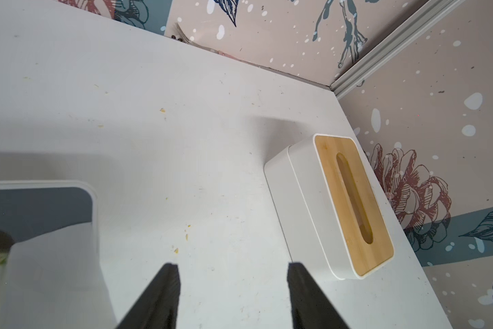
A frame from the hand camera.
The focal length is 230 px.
- The grey-topped tissue box located at <2, 208> won't move. To reach it, does the tissue paper located at <55, 261> go up or down in the image?
= up
- Is the tissue paper located at <55, 261> currently positioned right of the claw?
= No
- To line up with the gripper, should the grey-topped tissue box located at <2, 208> travel right or left across the picture?
= right
